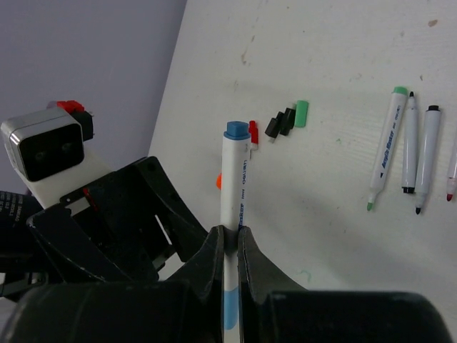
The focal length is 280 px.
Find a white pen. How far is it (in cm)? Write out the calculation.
Pixel: (432, 119)
Edges: (417, 214), (434, 105)
Size in the image = sqrt((434 - 417)^2 + (214 - 105)^2) = 110 px
True size ≈ 8.8 cm
Distance = focal length * true size / size in the image = 280 * 8.8 / 110 = 22.4 cm
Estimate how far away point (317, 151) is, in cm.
31.2
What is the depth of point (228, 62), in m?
0.480
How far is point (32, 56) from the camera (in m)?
0.560
